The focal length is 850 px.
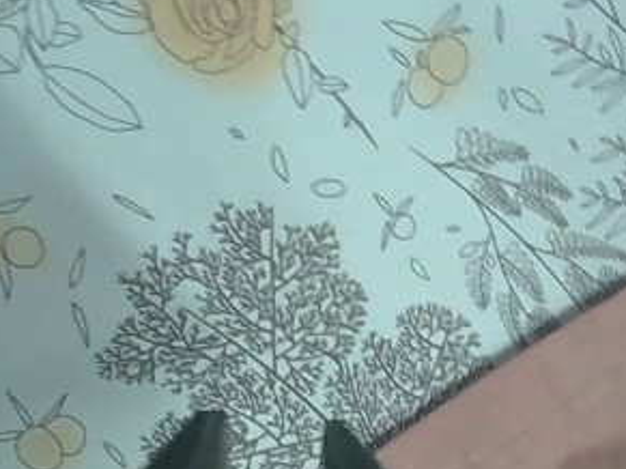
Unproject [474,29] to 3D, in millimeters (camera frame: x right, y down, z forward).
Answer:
(34, -43, 188)

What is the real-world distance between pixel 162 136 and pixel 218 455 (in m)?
0.07

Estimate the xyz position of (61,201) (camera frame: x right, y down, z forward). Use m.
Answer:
(-0.050, -0.006, 0.167)

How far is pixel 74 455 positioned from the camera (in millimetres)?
177

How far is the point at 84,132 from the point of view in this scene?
0.547 ft

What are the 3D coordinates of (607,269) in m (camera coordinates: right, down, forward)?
(0.072, 0.009, 0.210)

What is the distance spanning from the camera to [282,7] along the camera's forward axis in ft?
0.57

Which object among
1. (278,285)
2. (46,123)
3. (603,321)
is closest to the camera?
(46,123)

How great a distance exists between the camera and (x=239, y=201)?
0.18m

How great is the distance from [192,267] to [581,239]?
0.09 m

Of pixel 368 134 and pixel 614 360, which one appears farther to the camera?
pixel 614 360

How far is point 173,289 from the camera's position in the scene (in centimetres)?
17.7

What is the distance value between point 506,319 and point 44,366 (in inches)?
4.24

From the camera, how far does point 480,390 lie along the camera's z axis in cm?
20.5

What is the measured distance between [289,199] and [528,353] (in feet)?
0.24

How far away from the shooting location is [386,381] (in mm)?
197

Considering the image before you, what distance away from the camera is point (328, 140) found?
0.18 meters

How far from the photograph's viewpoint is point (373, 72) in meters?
0.18

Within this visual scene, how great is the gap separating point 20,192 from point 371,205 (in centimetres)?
7.4

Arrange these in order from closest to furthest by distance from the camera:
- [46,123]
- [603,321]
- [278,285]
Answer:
1. [46,123]
2. [278,285]
3. [603,321]

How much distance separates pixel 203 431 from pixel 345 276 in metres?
0.07

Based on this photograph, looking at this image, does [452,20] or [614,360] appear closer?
[452,20]

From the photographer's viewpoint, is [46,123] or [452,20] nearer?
[46,123]
